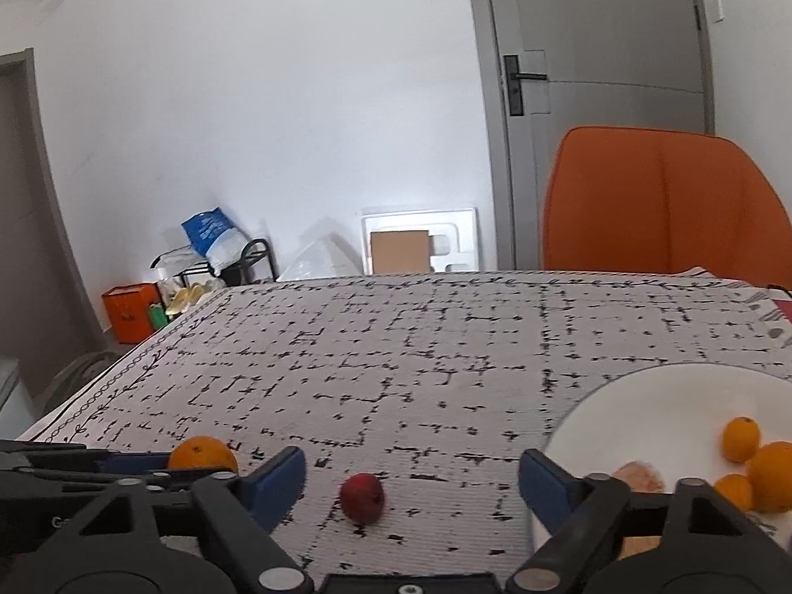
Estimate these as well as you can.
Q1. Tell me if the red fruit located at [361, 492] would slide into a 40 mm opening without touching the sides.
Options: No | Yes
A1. Yes

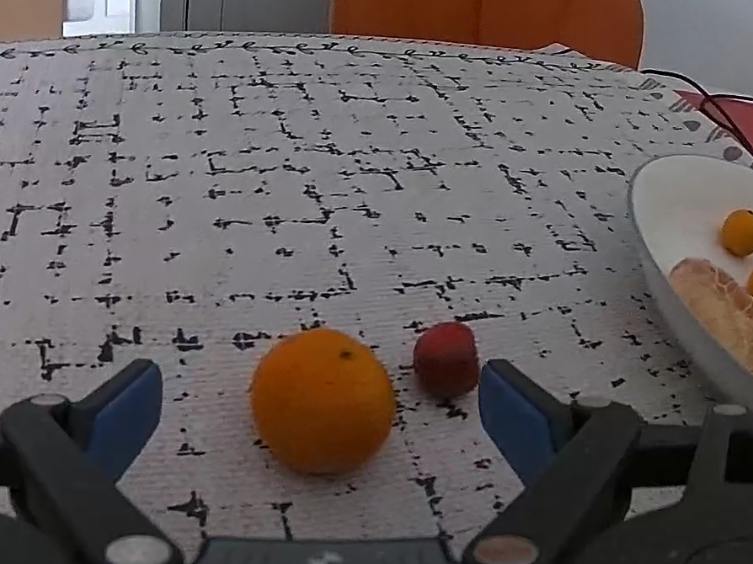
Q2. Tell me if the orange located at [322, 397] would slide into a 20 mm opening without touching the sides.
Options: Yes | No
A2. No

